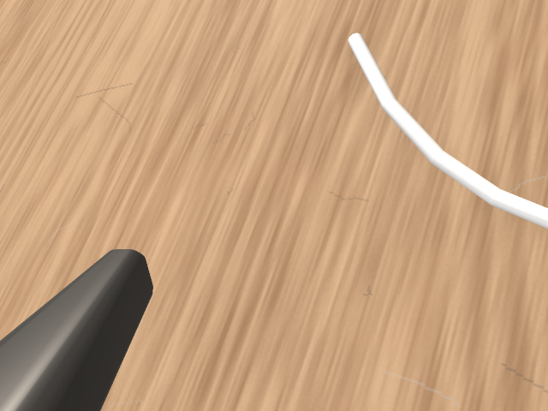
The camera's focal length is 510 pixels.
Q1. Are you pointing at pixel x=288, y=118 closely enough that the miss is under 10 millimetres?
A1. No

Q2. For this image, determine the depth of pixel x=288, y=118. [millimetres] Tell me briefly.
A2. Pixel x=288, y=118 sits about 148 millimetres away.

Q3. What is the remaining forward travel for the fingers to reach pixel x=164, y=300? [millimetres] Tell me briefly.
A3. I'd say 22 millimetres.

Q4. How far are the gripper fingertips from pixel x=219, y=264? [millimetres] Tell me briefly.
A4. About 53 millimetres.

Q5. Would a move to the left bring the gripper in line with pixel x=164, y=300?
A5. Yes

